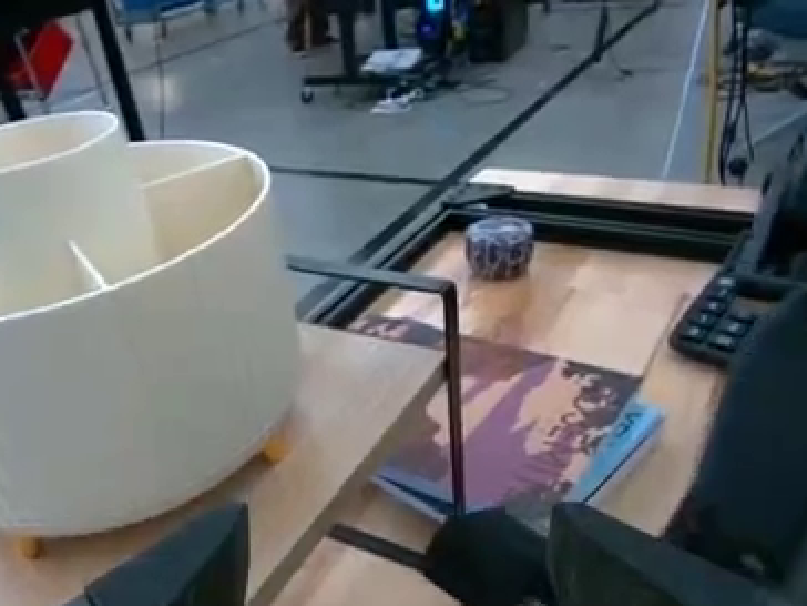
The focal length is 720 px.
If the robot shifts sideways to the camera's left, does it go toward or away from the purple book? Away from
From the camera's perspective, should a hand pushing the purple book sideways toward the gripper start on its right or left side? Right
